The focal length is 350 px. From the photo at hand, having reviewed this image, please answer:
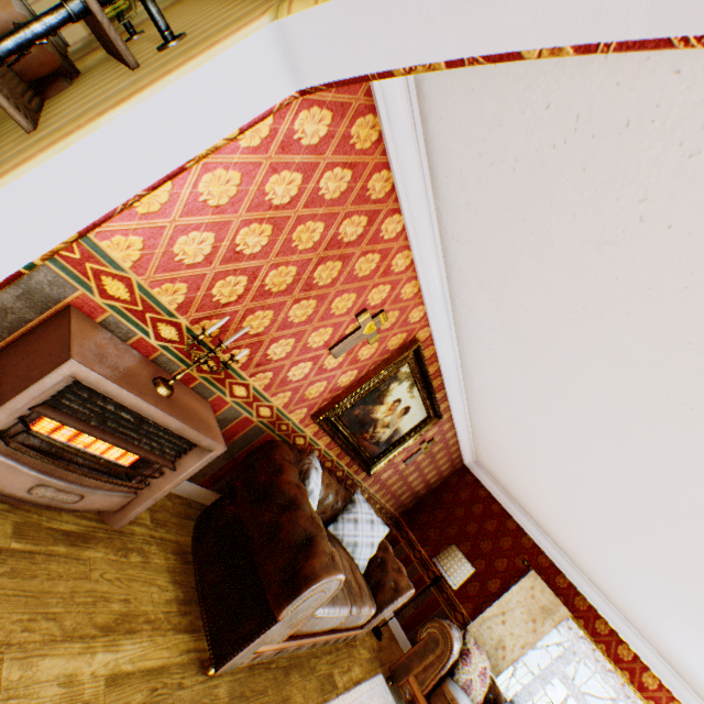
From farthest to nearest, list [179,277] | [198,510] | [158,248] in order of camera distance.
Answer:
[198,510] → [179,277] → [158,248]

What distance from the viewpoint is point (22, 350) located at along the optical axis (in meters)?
1.80

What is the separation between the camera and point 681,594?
3275 mm

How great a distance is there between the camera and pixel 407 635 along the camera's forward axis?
244 inches

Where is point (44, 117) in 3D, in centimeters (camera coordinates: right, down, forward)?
(-122, -93, 139)

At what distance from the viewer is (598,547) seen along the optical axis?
14.3 feet

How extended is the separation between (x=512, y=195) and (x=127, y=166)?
184cm

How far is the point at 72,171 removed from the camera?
42.3 inches

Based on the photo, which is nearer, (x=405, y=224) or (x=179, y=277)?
(x=179, y=277)

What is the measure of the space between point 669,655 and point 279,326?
6663 mm

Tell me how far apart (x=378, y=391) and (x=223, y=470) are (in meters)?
1.81

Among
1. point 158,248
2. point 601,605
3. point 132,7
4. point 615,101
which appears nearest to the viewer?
point 615,101

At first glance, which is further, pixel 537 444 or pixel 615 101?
pixel 537 444

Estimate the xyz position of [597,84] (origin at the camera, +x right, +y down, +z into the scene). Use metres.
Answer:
(0.90, -0.98, 1.28)

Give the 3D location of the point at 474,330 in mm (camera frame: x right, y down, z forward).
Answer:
(1207, -211, 3465)

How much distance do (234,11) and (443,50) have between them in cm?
90

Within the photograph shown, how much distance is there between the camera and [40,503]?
2.01 meters

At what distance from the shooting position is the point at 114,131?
3.52ft

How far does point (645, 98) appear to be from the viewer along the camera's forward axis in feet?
3.92

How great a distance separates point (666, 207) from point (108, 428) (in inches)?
113

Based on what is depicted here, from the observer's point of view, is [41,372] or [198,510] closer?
[41,372]

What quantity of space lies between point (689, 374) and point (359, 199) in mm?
2121

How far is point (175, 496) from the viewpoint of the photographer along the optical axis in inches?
128
